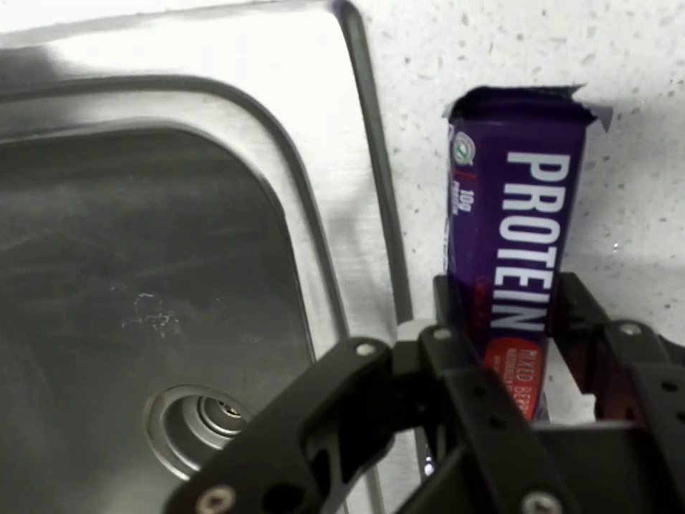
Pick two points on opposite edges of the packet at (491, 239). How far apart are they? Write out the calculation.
True size ≈ 3.3 cm
Opposite edges: (447, 231), (562, 254)
Size in the image = √((562 - 447)² + (254 - 231)²) = 117 px
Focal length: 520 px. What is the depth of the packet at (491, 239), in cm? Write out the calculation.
Depth = focal length · true size / size in the image = 520 · 3.3 / 117 = 14.7 cm
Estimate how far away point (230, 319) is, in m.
0.404
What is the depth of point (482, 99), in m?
0.138
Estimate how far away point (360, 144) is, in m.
0.198
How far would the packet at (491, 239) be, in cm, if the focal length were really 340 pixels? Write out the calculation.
Depth = focal length · true size / size in the image = 340 · 3.3 / 117 = 9.6 cm
